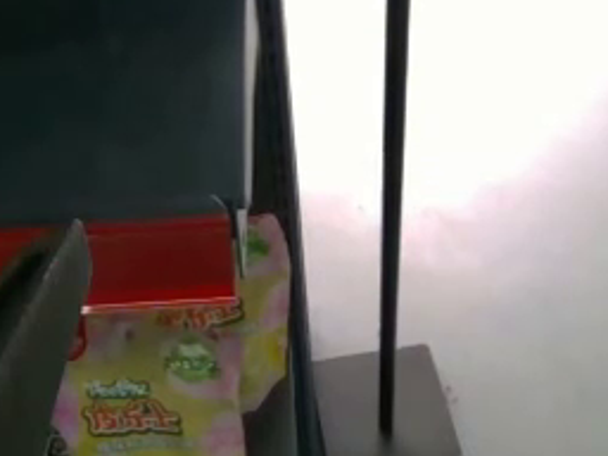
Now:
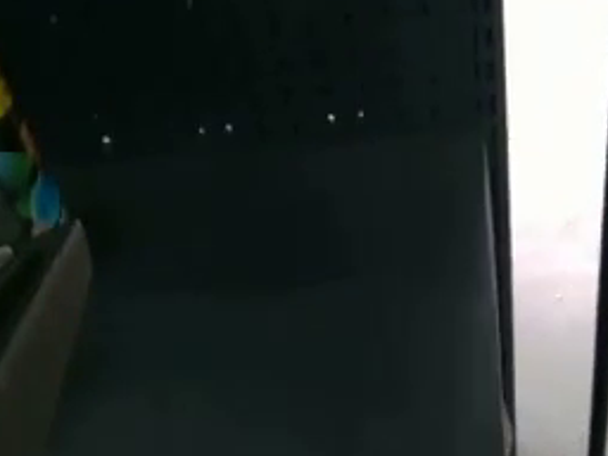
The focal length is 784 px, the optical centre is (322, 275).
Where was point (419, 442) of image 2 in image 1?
[153, 161]
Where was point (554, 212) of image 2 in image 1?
[358, 126]
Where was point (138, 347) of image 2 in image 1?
out of view
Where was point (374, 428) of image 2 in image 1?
[107, 152]
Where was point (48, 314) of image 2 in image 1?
on the gripper
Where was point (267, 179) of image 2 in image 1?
out of view
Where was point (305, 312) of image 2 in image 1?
[44, 65]
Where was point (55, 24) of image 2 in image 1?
out of view
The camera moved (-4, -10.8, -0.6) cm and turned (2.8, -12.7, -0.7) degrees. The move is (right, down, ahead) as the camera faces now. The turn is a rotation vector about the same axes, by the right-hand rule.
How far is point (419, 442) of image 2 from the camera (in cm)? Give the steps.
Match in image 1: (153, 161)
Lens distortion: small
With the camera's turn undone = (153, 161) rotated by (-2.8, 12.7, 0.7) degrees = (331, 201)
Shift in y = 201 - 442 = -241 px
Pixels from centre = 201 - 275 = -74 px
Depth = (focal length * move down - pixels from centre * move ahead) / shift = (784 * (-10.8) - (-74) * (-0.6)) / (-241) = (-8467.2 - 44.4) / (-241) = -8511.6 / (-241) = 35.3 cm
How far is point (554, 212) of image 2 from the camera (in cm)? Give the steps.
Match in image 1: (358, 126)
Lens distortion: small
With the camera's turn undone = (358, 126) rotated by (-2.8, 12.7, 0.7) degrees = (538, 162)
Shift in y = 162 - 212 = -50 px
Pixels from centre = 162 - 275 = -113 px
Depth = (focal length * move down - pixels from centre * move ahead) / shift = (784 * (-10.8) - (-113) * (-0.6)) / (-50) = (-8467.2 - 67.8) / (-50) = -8535 / (-50) = 170.7 cm
